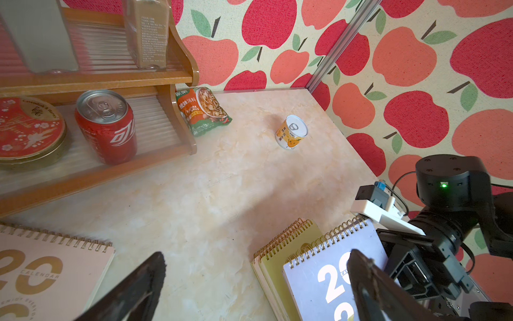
If the end effector wanted to touch the small can at [104, 114], how should it shift along each of its own axes? Roughly is fine.
Left: 0.19 m, up: 0.03 m and forward: 0.17 m.
